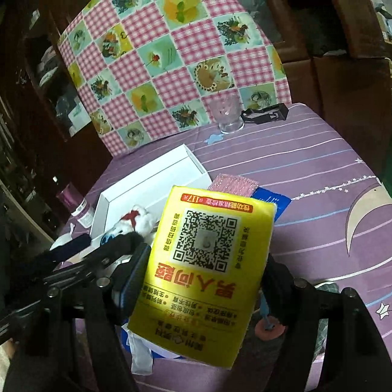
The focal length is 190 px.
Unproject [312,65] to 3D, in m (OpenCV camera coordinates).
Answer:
(0.374, -0.428, 0.399)

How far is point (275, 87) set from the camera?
48.0cm

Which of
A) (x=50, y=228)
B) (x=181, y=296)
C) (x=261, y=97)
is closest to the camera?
(x=181, y=296)

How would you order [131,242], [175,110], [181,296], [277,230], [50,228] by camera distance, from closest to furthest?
[181,296] → [131,242] → [277,230] → [175,110] → [50,228]

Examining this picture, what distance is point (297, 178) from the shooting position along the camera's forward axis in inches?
10.57

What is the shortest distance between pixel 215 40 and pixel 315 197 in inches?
18.85

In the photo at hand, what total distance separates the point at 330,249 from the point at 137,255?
0.659ft

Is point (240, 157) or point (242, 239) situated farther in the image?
point (240, 157)

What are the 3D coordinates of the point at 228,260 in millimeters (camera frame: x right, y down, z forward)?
(17, 34, 91)

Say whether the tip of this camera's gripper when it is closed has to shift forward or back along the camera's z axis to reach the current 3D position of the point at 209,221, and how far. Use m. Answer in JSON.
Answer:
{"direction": "back", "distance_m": 0.026}

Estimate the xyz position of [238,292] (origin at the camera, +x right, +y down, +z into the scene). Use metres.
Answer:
(0.021, 0.049, 0.084)

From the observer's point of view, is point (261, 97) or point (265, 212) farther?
point (261, 97)

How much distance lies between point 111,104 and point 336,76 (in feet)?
2.68

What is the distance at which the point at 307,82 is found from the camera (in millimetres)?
449

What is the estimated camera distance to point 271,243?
21.0 cm

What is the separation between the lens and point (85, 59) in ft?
1.47

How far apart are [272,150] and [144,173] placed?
0.31 metres

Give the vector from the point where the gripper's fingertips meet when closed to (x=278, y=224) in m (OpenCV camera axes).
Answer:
(0.105, -0.001, 0.097)

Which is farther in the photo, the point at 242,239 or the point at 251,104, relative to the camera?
the point at 251,104

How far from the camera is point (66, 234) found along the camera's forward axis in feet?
1.55

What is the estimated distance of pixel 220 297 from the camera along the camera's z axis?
0.08 m

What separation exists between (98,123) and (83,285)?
0.75 meters

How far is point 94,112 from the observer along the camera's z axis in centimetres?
62.4

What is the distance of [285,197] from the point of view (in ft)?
0.82

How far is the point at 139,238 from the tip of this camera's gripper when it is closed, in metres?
0.09

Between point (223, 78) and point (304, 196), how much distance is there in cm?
44.3

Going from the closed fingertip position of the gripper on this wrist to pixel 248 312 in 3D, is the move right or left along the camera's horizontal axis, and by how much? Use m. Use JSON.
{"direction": "right", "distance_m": 0.022}
